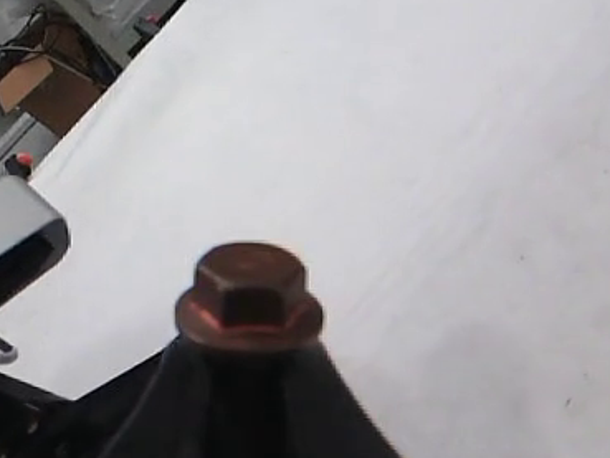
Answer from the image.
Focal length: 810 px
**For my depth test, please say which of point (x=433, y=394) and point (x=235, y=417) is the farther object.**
point (x=433, y=394)

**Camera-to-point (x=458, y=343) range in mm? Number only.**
314

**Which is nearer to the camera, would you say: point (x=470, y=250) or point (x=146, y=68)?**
point (x=470, y=250)

